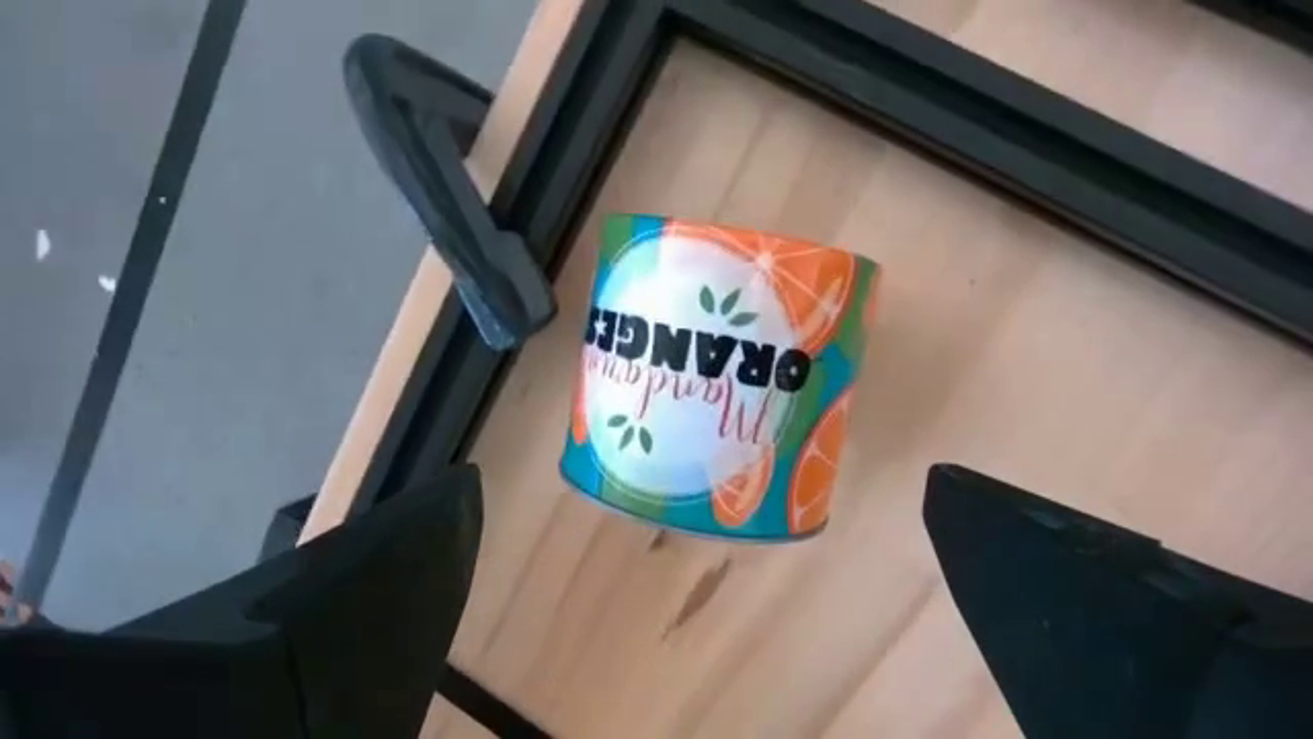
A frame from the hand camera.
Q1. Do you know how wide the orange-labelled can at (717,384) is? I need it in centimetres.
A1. 5.7cm

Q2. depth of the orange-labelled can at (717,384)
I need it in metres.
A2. 0.129m

